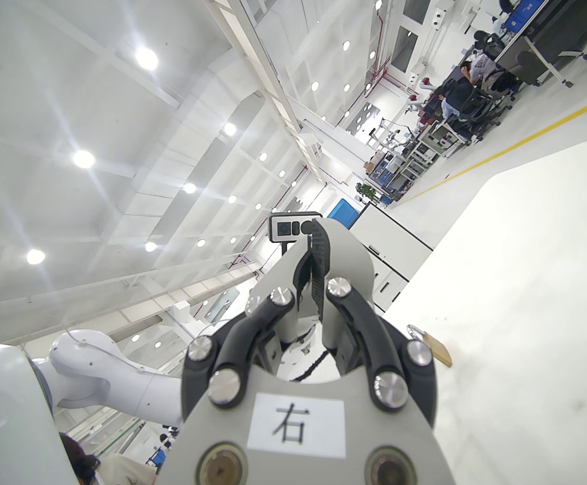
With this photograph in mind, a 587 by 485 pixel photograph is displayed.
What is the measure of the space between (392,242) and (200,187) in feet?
11.932

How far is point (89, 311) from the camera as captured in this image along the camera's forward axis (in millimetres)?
3963

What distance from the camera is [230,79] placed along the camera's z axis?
310.5 cm

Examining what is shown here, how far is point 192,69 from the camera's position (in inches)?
111.54

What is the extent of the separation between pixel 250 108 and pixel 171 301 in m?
4.696

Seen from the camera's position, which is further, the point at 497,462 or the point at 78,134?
the point at 78,134

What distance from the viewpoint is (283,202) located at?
702.3cm

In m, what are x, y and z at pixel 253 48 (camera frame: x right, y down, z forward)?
(-0.513, -2.521, 2.728)

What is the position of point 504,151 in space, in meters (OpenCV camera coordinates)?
(2.571, -1.099, 2.473)

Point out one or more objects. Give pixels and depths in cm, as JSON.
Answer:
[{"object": "brass padlock", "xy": [440, 352], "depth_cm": 30.7}]

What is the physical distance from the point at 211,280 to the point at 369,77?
24.746ft

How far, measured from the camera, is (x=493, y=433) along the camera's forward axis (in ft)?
0.620

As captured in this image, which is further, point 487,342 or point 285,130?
point 285,130

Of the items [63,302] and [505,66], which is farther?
[63,302]

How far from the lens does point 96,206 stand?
3040mm

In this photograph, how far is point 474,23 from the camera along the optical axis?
295.6cm

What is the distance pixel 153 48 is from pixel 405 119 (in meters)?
6.071

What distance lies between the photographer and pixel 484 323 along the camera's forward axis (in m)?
0.287
